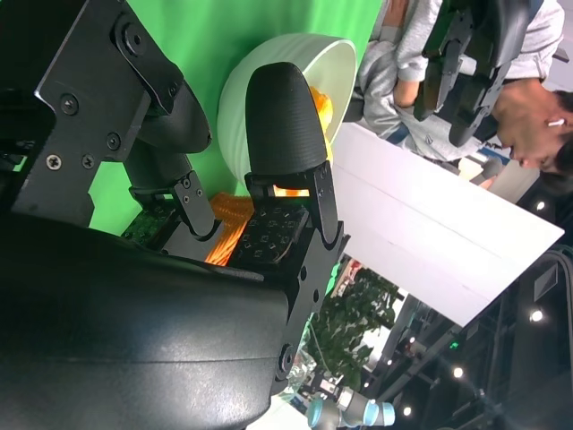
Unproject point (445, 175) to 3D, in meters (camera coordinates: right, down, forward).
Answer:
(0.981, -0.249, 2.206)

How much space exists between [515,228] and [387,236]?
820 mm

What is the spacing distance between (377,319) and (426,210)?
2.136 meters

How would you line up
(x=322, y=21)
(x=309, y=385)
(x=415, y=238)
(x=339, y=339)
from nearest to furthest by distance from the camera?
(x=322, y=21) → (x=309, y=385) → (x=415, y=238) → (x=339, y=339)

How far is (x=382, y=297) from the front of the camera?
4188mm

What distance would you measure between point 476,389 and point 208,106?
4.866m

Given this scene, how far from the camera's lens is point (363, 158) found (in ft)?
8.014

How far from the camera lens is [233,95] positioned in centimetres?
32.7

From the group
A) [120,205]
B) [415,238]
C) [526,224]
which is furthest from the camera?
[415,238]

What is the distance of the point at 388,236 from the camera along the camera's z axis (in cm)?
259.3

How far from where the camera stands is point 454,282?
8.082ft

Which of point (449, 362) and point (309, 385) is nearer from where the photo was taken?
point (309, 385)

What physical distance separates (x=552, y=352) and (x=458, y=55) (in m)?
3.943

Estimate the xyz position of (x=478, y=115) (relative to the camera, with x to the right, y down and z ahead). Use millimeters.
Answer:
(224, -119, 413)

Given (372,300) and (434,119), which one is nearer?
(434,119)

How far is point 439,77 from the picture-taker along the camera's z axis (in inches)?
13.97

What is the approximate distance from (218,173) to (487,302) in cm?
252.5

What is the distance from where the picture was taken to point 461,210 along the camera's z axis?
88.09 inches

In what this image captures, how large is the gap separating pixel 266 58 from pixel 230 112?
5.9 cm

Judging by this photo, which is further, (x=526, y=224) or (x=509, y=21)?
(x=526, y=224)

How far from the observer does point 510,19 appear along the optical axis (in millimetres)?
333

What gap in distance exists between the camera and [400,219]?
2483 millimetres

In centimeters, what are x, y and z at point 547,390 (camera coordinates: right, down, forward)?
(229.0, 157.5, 307.8)
